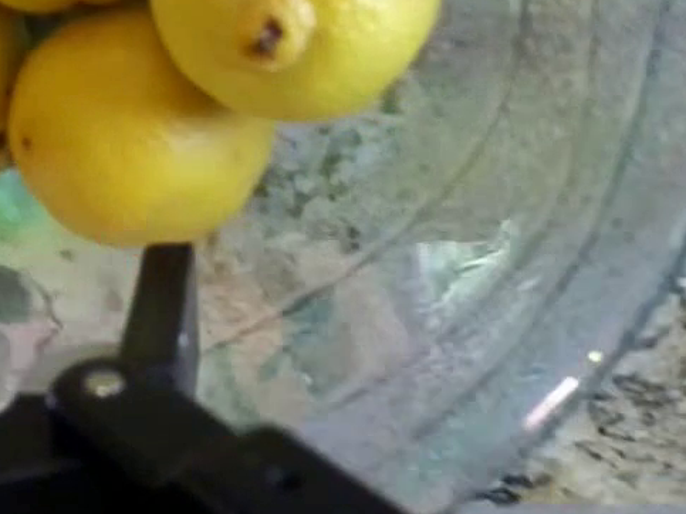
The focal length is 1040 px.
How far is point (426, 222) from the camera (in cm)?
26.1
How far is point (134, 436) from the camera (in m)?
0.105
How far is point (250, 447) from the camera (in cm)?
9.6
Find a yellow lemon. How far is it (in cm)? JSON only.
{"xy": [141, 159], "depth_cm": 22.0}
